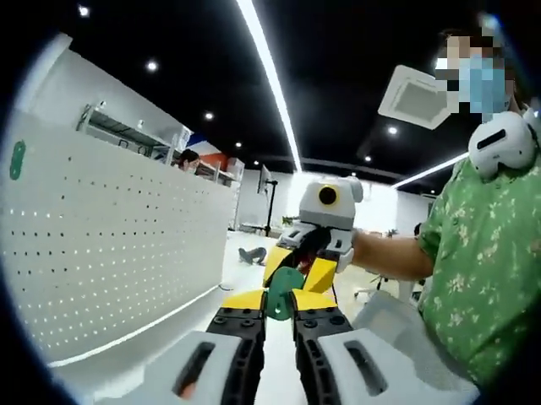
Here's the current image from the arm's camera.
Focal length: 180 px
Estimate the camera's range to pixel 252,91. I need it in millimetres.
Roughly 2495 millimetres.
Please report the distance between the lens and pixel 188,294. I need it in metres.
Roughly 0.426 metres.
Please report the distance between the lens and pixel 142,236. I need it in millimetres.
Roughly 270 millimetres.
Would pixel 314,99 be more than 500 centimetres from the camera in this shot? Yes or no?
No.
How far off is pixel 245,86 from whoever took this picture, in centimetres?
Roughly 236.7 centimetres.
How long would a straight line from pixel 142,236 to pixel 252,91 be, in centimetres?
Roughly 296.8 centimetres.
